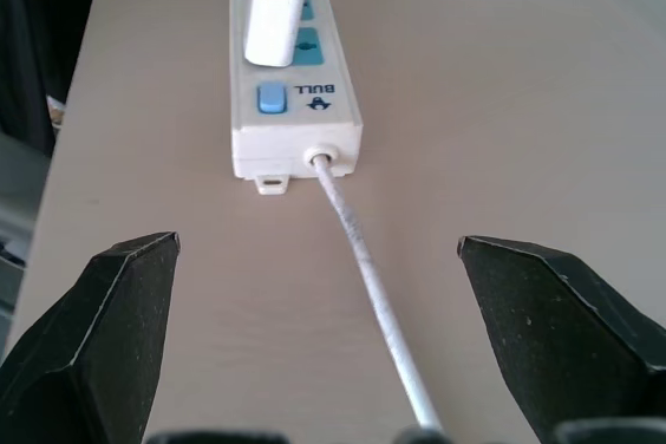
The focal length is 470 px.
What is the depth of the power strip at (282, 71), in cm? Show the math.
True size ≈ 5.7 cm
Edges: (230, 72), (347, 70)
Size in the image = √((347 − 230)² + (72 − 70)²) = 117 px
Depth = focal length × true size / size in the image = 470 × 5.7 / 117 = 22.9 cm
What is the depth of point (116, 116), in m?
0.257
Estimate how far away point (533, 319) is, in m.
0.077
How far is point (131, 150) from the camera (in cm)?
24.2
